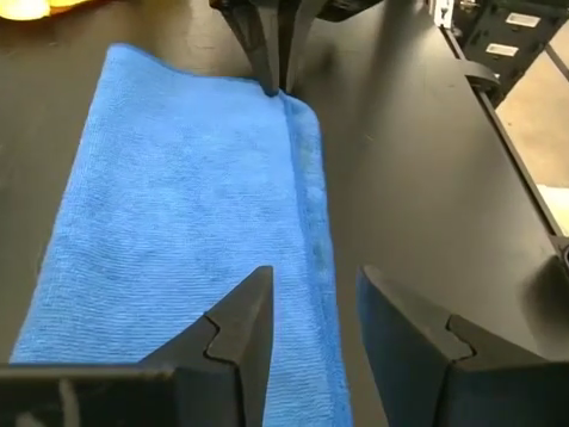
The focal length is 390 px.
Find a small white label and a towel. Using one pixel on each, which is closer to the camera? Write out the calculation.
Small white label: pixel (500, 49), depth ≈ 56.3 cm
Towel: pixel (196, 197), depth ≈ 21.9 cm
Comparison: 21.9 < 56.3
Closer to the camera: towel
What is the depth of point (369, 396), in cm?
17.2
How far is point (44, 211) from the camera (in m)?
0.200
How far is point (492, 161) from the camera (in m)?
0.287
